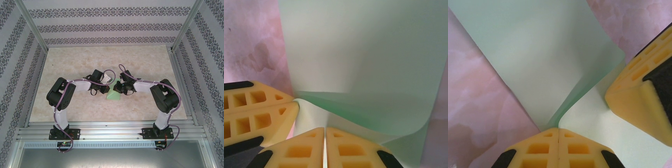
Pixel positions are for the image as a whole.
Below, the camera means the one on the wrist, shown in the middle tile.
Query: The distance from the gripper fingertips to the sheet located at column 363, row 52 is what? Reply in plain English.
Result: Measured at the fingertips, my distance to the sheet located at column 363, row 52 is 5.4 centimetres.
